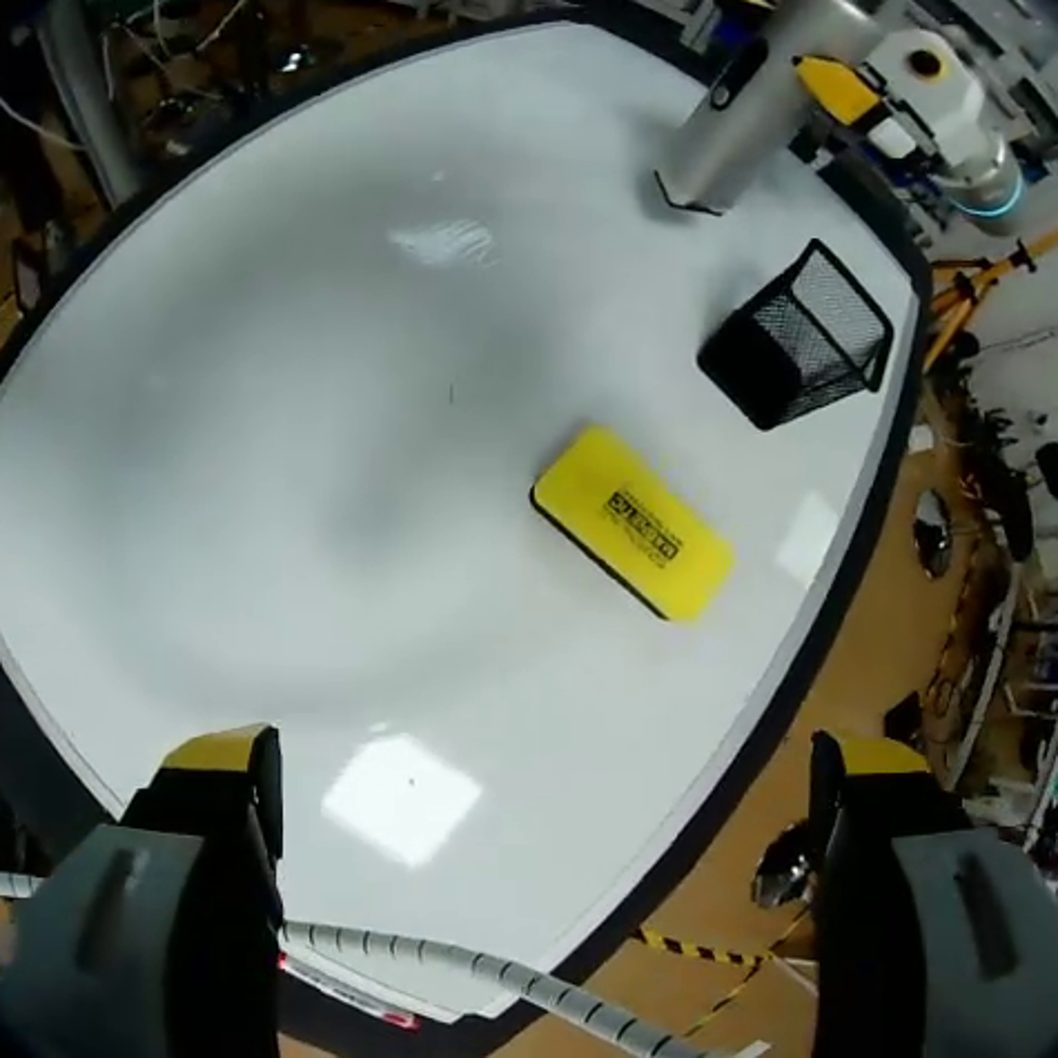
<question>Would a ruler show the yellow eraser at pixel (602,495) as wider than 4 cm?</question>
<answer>yes</answer>
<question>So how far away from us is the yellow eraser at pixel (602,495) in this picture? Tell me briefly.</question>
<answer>The yellow eraser at pixel (602,495) has a depth from the camera of 9.0 in.</answer>
